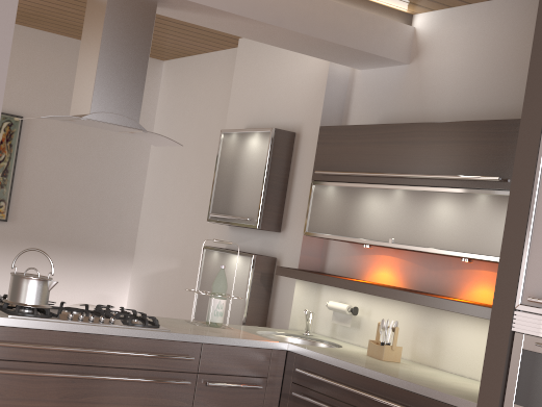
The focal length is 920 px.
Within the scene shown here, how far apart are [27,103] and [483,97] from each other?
3660 mm

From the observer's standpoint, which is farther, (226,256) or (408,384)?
(226,256)

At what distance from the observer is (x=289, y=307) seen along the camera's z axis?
5.31 metres

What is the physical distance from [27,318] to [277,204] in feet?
6.56

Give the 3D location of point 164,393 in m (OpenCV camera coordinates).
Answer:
(-0.49, 0.88, 4.21)

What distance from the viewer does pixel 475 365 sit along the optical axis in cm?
433

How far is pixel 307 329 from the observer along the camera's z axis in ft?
16.8

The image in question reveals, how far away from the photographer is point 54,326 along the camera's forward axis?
389 cm

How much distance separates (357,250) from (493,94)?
1.15 metres

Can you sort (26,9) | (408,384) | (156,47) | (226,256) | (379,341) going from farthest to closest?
(156,47) > (26,9) > (226,256) > (379,341) > (408,384)

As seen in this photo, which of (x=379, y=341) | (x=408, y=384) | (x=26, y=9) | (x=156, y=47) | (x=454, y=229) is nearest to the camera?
(x=408, y=384)

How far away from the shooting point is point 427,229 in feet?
14.0

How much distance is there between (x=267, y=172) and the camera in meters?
5.43

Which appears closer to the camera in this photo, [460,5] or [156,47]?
[460,5]

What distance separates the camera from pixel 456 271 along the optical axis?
4.52 meters

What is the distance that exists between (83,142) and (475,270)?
370cm

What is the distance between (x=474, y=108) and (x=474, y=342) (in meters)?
1.12

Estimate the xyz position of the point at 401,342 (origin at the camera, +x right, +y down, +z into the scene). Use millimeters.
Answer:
(655, 708, 4751)

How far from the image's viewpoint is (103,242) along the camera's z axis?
7.25 metres

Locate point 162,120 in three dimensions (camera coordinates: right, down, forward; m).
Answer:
(-0.86, -0.66, 7.33)

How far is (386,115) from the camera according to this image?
16.8 ft

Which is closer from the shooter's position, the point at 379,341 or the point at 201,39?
the point at 379,341

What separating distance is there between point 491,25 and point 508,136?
844 millimetres
